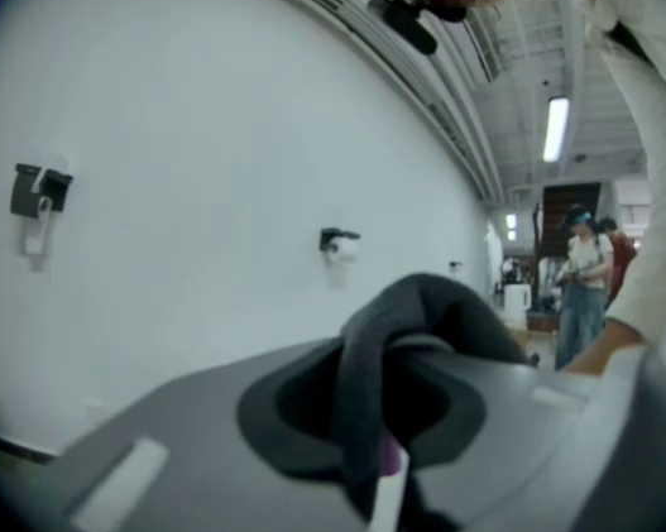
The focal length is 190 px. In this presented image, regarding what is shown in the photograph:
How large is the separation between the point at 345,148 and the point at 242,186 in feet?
1.919

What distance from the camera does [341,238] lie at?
2.586 ft

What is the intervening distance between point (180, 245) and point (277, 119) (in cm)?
61.6

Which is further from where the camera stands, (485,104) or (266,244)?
(485,104)

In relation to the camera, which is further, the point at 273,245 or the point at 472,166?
the point at 472,166

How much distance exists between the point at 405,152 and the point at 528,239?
5.309m

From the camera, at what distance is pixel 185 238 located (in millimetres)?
527

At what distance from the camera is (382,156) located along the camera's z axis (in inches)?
42.36

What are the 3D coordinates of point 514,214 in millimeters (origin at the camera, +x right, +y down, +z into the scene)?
(5042, -1330, 3786)

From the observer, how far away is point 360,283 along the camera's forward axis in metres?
1.024

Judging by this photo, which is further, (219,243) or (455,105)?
(455,105)

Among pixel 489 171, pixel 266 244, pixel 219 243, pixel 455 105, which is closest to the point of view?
pixel 219 243

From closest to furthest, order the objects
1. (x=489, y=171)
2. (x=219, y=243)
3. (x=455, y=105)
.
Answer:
1. (x=219, y=243)
2. (x=455, y=105)
3. (x=489, y=171)

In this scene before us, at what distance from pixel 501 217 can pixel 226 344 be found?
6.206m

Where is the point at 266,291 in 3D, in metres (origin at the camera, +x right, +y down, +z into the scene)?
(-0.254, 0.098, 0.712)

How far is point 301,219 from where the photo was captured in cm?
78.0

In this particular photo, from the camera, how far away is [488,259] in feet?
12.216

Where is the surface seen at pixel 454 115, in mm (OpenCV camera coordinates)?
(1170, -1464, 1292)

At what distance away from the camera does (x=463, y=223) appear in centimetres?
223.6

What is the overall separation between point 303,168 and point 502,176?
398.9 cm

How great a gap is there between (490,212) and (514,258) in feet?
5.627

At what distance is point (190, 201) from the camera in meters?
0.522

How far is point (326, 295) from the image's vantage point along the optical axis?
2.916 feet
